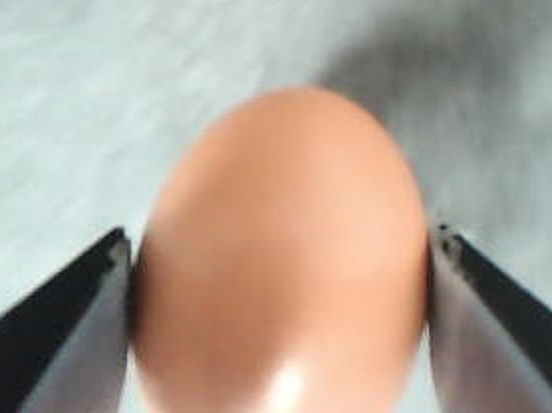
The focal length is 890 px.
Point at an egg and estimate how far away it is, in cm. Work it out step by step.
Location: (282, 269)
Edges: (134, 292), (425, 292)
Size in the image = 425 − 134 = 291 px
Actual size ≈ 3.9 cm
Depth = focal length × actual size ÷ size in the image = 890 × 3.9 ÷ 291 = 11.9 cm
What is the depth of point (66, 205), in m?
0.18
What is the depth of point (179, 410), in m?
0.11
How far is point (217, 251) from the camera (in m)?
0.11
